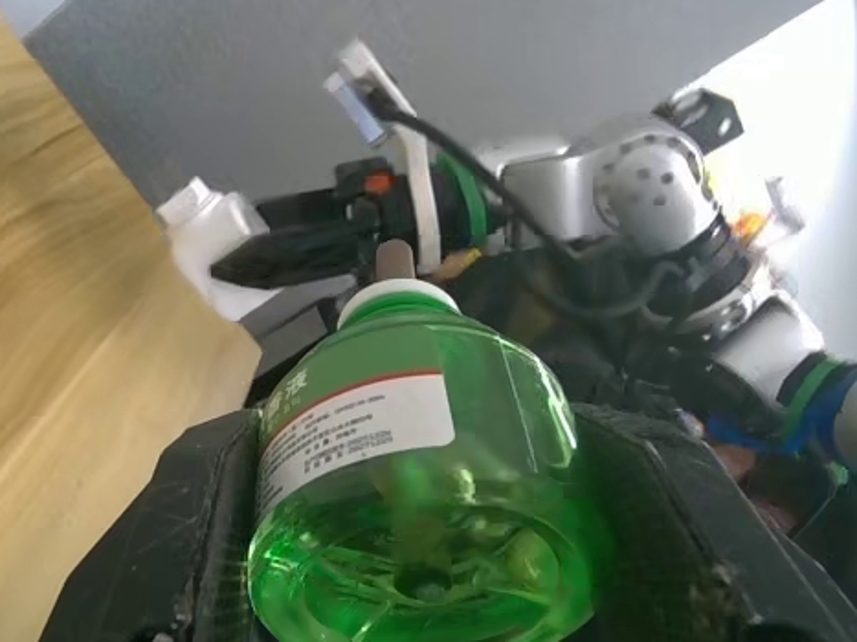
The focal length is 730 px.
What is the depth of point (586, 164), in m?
0.35
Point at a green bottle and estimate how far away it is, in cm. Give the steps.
Location: (417, 501)
Edge pixels: (257, 480), (571, 480)
Size in the image = 571 - 257 = 314 px
Physical size: about 3.4 cm
Distance = focal length * physical size / size in the image = 730 * 3.4 / 314 = 7.9 cm
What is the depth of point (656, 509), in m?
0.07
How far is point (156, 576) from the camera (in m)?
0.06
